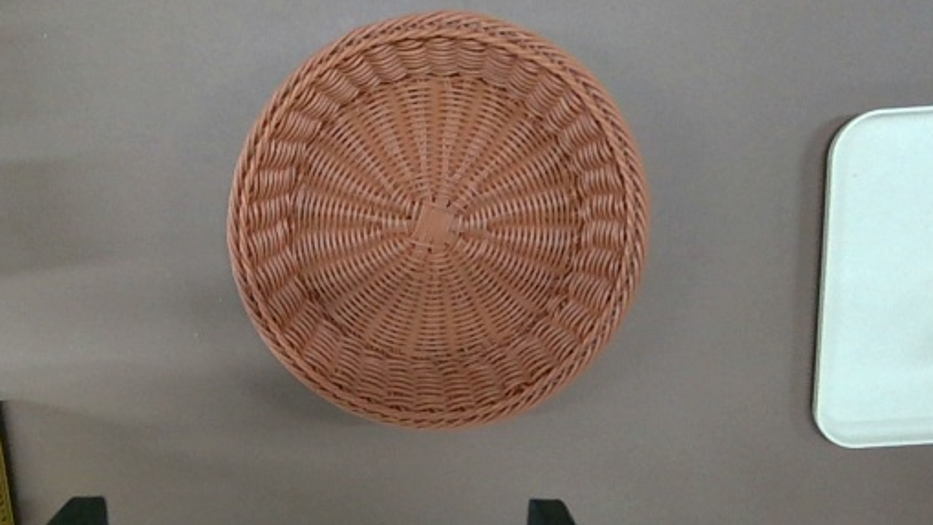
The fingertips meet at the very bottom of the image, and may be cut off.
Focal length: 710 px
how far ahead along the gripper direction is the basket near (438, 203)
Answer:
38.2 cm
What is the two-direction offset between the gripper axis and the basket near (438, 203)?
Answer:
6.1 cm right, 4.8 cm up
